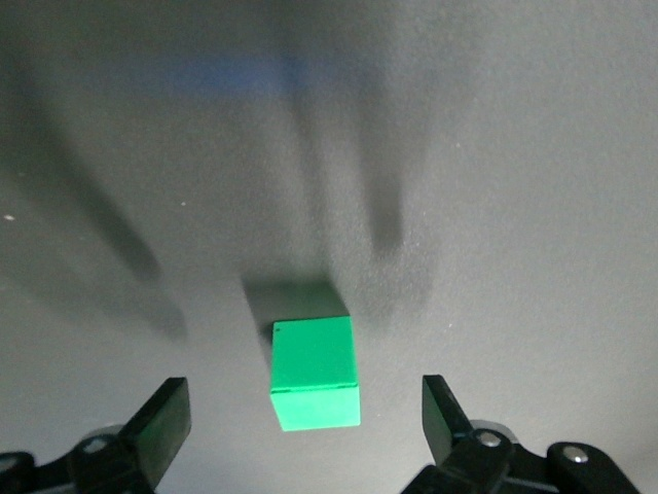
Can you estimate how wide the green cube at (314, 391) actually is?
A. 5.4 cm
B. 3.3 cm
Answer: B.
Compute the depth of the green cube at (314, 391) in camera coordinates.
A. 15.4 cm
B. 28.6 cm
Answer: A.
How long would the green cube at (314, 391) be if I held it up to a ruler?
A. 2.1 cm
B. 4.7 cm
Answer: B.
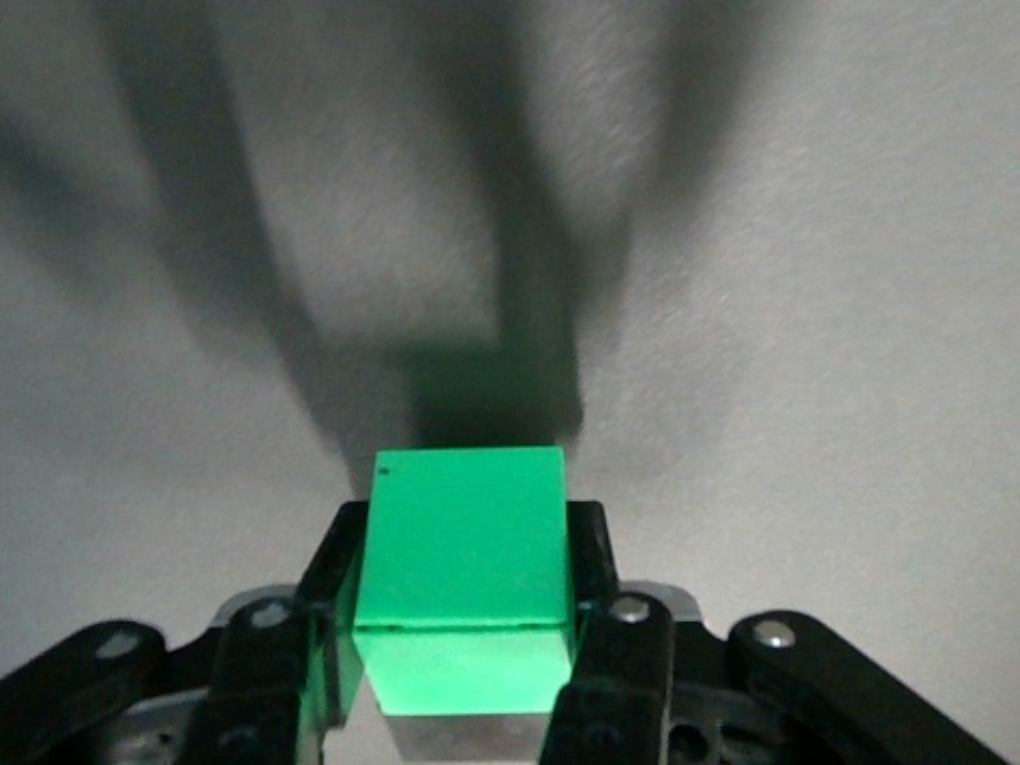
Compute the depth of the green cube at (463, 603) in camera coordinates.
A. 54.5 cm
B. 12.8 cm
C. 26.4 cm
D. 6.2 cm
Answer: B.
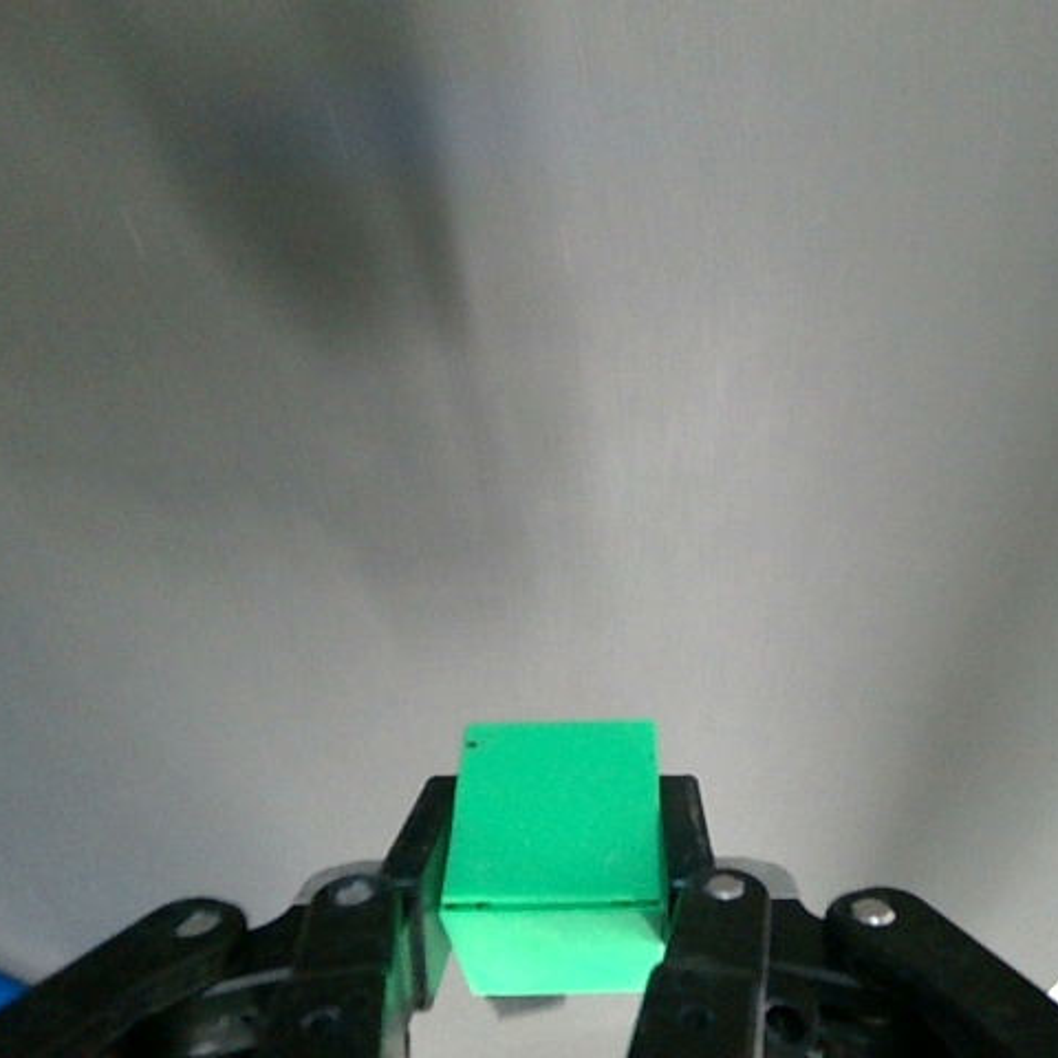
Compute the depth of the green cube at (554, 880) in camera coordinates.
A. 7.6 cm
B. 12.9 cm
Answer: B.
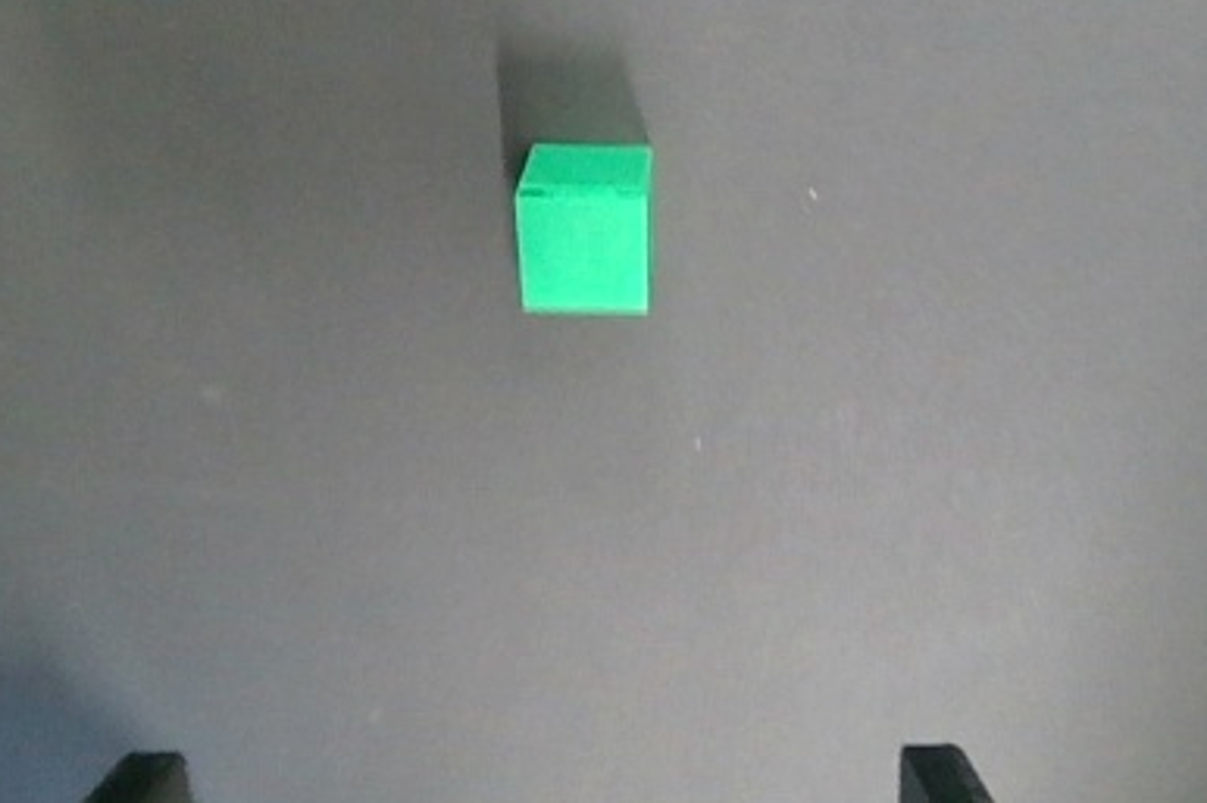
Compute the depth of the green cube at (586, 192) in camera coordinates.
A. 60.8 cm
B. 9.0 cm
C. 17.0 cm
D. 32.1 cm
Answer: D.
